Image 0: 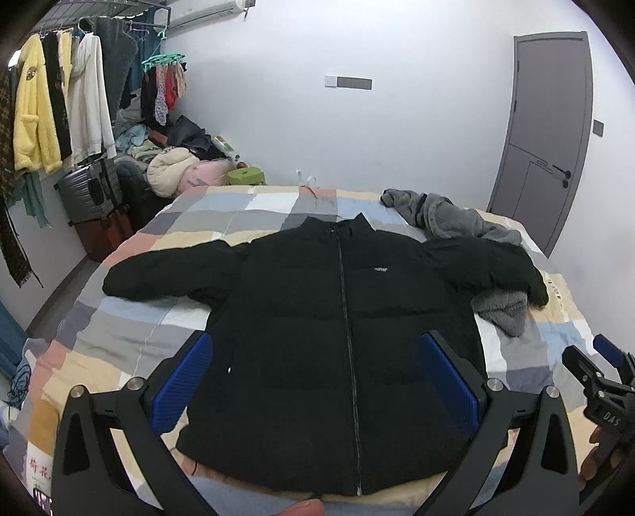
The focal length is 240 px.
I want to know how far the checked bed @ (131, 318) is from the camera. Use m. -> 0.469 m
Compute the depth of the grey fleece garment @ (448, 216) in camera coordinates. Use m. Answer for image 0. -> 0.708 m
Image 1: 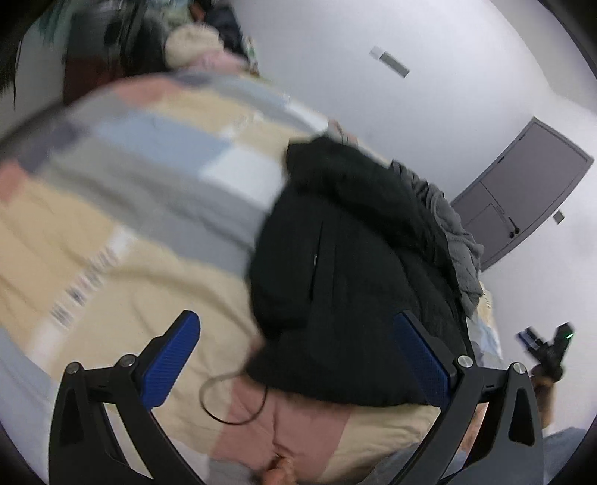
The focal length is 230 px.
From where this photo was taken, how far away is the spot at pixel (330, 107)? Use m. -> 1.607 m
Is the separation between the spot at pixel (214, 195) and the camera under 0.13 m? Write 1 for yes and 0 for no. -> 0
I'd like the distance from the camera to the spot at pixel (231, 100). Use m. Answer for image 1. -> 0.561 m
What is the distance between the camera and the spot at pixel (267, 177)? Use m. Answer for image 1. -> 0.421 m
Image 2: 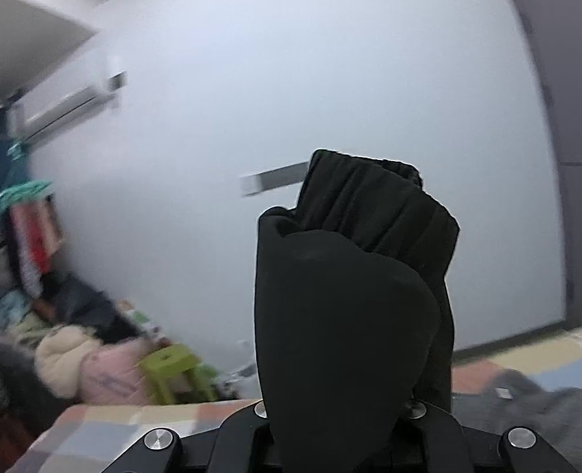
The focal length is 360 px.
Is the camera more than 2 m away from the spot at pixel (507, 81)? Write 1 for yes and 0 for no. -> 0
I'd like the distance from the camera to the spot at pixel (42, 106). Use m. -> 1.573 m
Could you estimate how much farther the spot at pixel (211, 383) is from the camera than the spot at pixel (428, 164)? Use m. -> 0.268 m
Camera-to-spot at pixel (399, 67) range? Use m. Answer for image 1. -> 1.241 m
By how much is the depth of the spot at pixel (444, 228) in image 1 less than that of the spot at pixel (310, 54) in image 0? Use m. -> 0.518 m
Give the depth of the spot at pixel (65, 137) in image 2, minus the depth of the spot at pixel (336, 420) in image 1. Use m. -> 1.535 m
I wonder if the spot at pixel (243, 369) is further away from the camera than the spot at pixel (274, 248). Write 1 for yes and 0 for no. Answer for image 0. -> 0
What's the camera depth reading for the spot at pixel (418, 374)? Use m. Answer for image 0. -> 0.353 m
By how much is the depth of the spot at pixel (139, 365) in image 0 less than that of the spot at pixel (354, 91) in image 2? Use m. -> 1.130 m
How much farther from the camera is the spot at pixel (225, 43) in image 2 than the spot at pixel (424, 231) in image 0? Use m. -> 0.746 m
